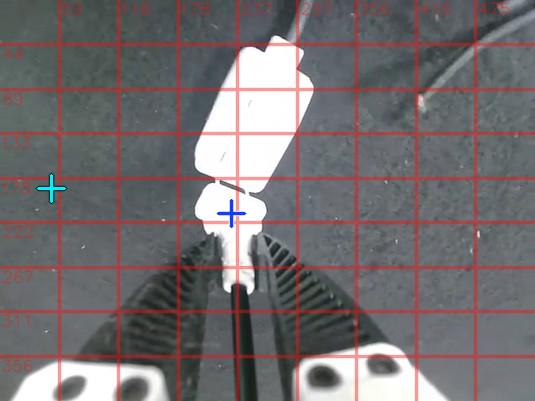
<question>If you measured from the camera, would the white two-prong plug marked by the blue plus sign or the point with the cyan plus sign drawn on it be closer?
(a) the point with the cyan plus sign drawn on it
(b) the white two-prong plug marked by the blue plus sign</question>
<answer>b</answer>
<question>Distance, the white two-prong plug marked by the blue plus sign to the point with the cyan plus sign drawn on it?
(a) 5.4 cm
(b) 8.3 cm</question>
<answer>b</answer>
